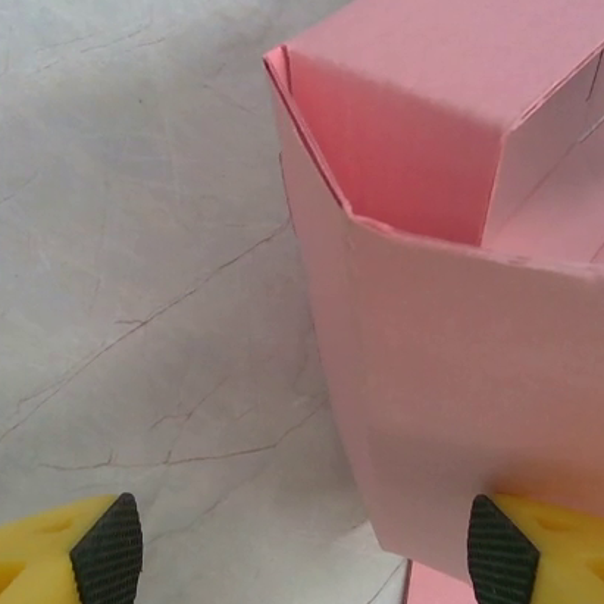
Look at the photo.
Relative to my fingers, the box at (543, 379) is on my right.
